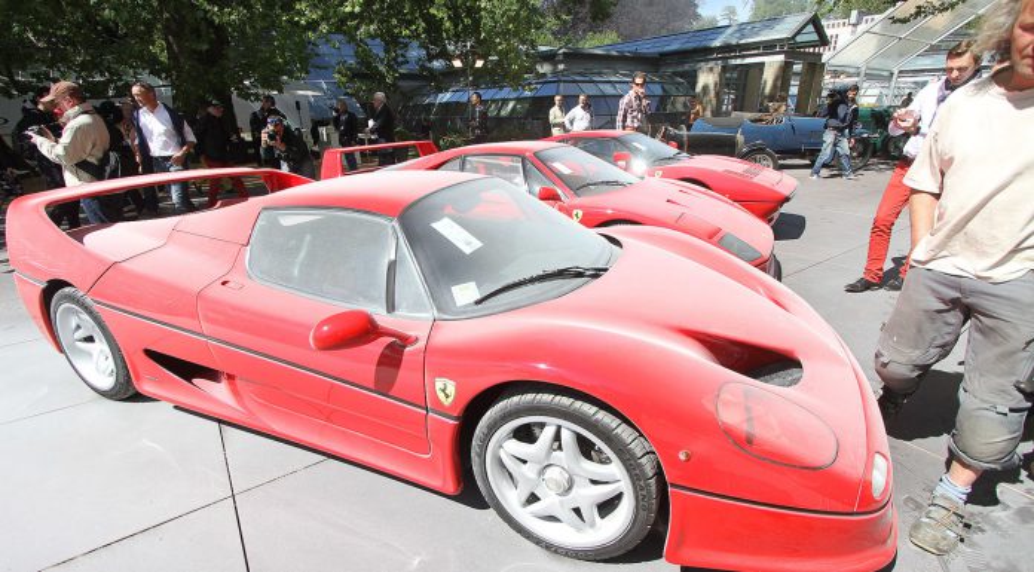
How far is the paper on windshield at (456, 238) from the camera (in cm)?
215.0
